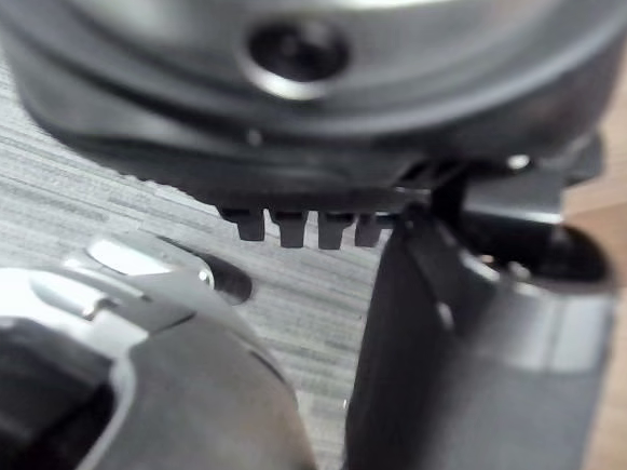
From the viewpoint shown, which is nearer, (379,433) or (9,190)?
(379,433)

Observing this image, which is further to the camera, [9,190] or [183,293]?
[9,190]

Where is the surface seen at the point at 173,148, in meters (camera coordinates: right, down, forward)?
(-0.024, -0.015, 0.056)

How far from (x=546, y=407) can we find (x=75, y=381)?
0.093 metres

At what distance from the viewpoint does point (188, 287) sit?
0.141 metres

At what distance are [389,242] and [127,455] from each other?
0.219 feet

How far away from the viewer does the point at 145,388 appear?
7.4cm

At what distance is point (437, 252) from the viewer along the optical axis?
0.054 meters

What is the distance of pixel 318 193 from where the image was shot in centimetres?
7.6

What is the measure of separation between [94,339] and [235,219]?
5.6 centimetres

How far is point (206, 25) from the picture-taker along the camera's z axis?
0.045 meters

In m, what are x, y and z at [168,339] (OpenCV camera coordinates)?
(-0.043, 0.031, 0.095)

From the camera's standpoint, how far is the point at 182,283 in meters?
0.142

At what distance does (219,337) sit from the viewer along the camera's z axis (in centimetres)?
11.3

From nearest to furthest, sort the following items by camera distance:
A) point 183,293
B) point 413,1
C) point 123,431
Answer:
1. point 413,1
2. point 123,431
3. point 183,293

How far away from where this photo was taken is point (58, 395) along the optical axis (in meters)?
0.068

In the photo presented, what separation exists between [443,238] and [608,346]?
0.087ft

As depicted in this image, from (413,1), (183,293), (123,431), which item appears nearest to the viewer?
(413,1)

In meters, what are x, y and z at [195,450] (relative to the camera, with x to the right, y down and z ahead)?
(-0.025, 0.045, 0.065)

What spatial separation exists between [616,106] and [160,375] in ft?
1.576

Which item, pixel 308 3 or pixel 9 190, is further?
pixel 9 190

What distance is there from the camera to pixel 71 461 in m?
0.058

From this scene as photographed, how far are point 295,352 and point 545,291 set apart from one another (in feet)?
1.993
